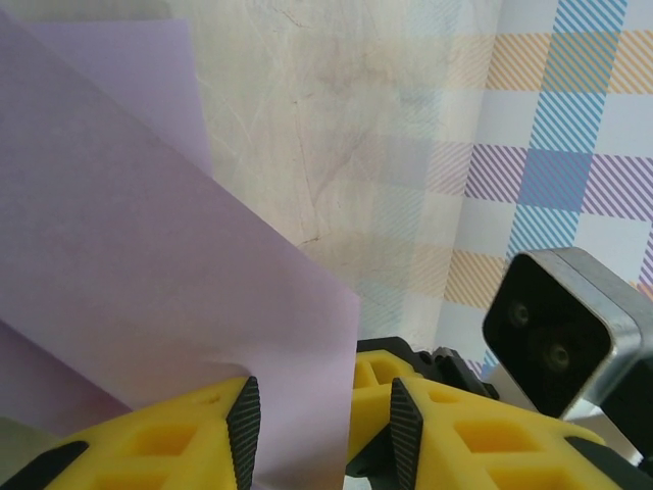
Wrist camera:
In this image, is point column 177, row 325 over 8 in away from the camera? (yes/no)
no
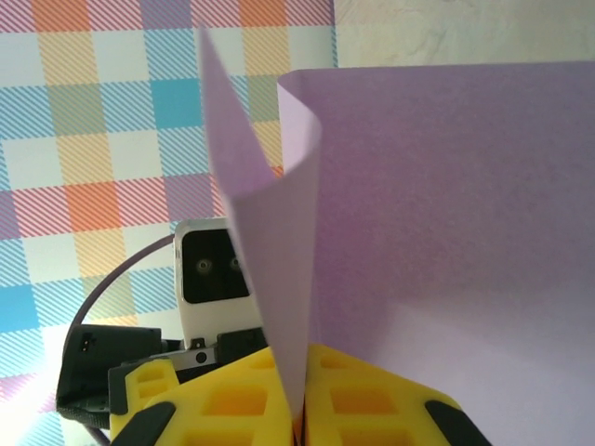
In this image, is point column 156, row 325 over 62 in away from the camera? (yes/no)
no
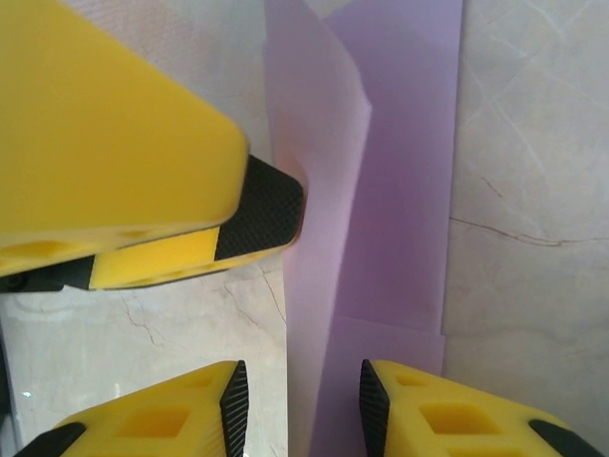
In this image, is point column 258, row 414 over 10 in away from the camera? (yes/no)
no
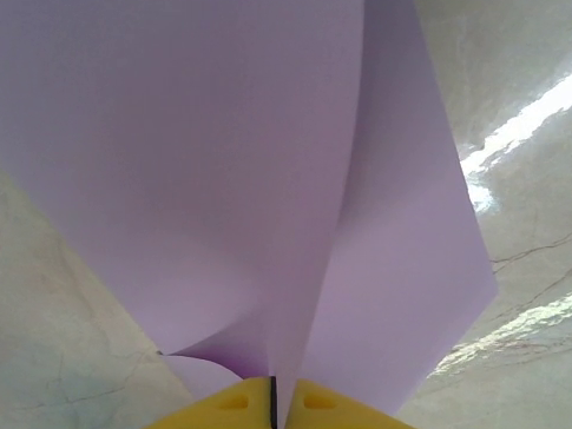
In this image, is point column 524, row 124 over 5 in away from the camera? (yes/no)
no
